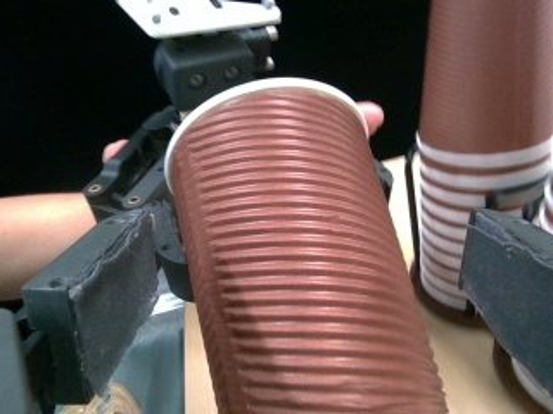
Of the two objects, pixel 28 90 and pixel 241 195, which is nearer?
pixel 241 195

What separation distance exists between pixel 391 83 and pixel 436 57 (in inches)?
41.78

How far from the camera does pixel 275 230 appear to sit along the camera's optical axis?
0.103m

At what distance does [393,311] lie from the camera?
10.2cm

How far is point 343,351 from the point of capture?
9.1cm

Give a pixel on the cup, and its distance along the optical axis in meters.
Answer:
(301,259), 0.099 meters

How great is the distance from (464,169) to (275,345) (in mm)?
205

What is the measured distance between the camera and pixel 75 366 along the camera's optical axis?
2.63 inches

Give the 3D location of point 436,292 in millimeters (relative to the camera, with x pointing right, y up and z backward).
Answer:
(134, -72, -313)

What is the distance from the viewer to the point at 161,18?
16.8cm

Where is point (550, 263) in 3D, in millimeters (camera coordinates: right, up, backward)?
(48, -10, -66)

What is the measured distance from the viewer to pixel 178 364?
0.315 metres

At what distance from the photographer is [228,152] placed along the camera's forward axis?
116 millimetres

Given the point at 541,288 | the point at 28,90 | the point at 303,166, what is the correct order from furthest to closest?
the point at 28,90
the point at 303,166
the point at 541,288

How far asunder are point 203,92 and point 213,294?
122 millimetres

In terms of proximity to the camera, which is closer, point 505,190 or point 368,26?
point 505,190

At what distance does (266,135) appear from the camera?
0.115m

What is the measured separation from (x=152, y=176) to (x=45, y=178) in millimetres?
1182
